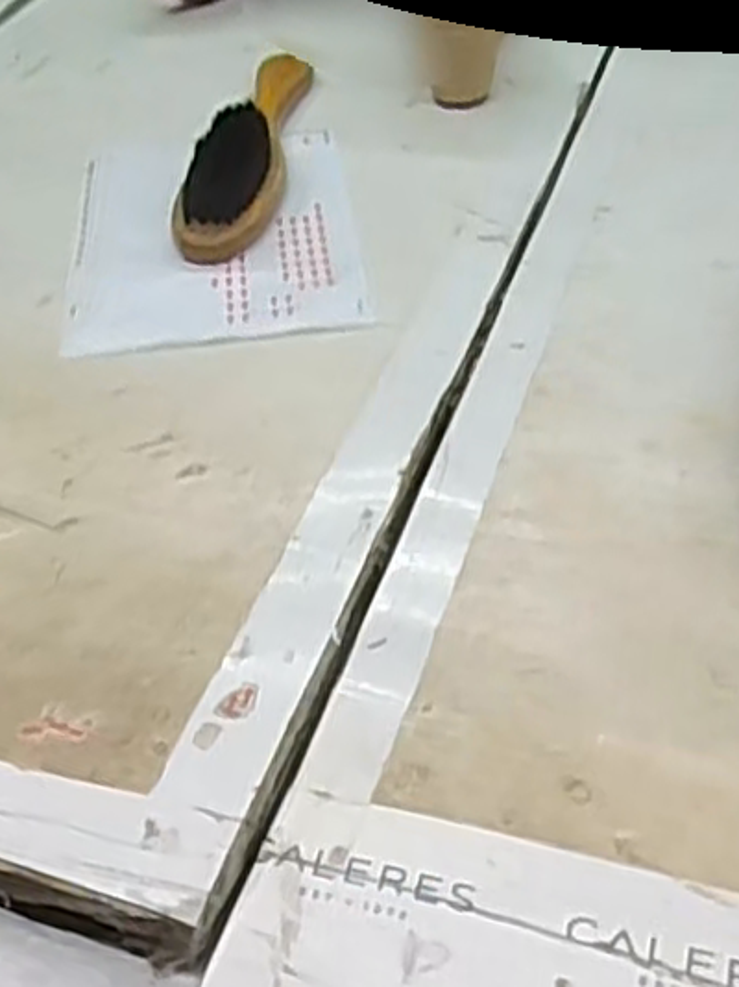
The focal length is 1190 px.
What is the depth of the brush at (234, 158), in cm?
66.0
